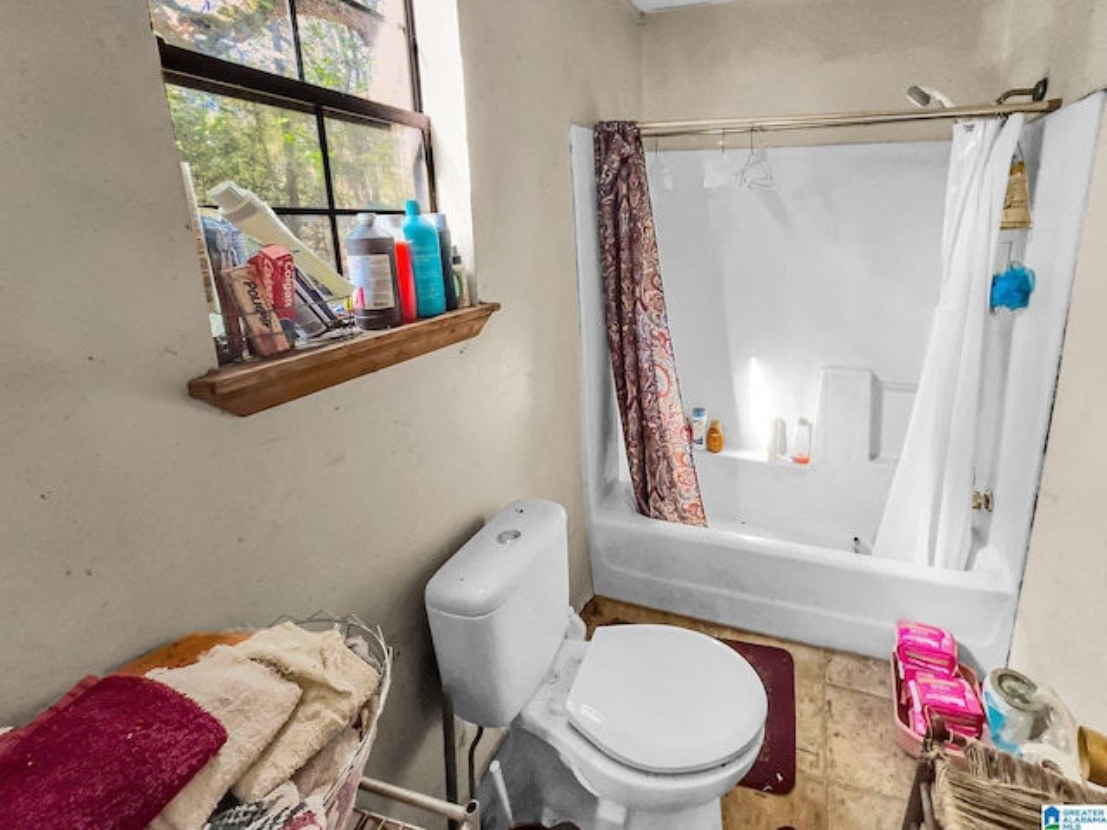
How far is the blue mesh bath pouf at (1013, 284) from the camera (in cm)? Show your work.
Edge pixels: (1013, 264), (1012, 311)
Actual span ≈ 14.2 cm
Span in pixels = √((1013 - 1012)² + (311 - 264)²) = 47 px
Focal length ≈ 630 px
Distance = focal length · actual span / span in pixels = 630 · 14.2 / 47 = 190.3 cm
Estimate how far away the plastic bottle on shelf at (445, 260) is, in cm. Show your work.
Edge pixels: (437, 213), (455, 309)
Actual span ≈ 21.3 cm
Span in pixels = √((455 - 437)² + (309 - 213)²) = 98 px
Distance = focal length · actual span / span in pixels = 630 · 21.3 / 98 = 136.9 cm
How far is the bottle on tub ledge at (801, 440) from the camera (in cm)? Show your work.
Edge pixels: (806, 418), (800, 464)
Actual span ≈ 20.8 cm
Span in pixels = √((806 - 800)² + (464 - 418)²) = 46 px
Distance = focal length · actual span / span in pixels = 630 · 20.8 / 46 = 284.9 cm
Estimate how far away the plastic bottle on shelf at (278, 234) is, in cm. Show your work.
Edge pixels: (216, 185), (346, 297)
Actual span ≈ 27.2 cm
Span in pixels = √((346 - 216)² + (297 - 185)²) = 172 px
Distance = focal length · actual span / span in pixels = 630 · 27.2 / 172 = 99.6 cm
